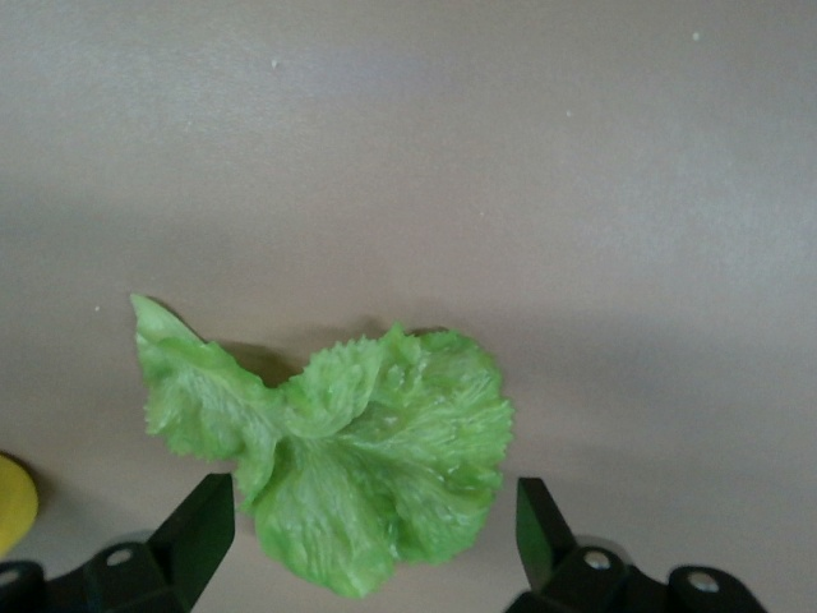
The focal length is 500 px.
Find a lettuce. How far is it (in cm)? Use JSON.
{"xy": [367, 459], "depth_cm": 20.6}
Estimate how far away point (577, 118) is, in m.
0.191
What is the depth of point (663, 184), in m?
0.197
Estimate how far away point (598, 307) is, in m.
0.206
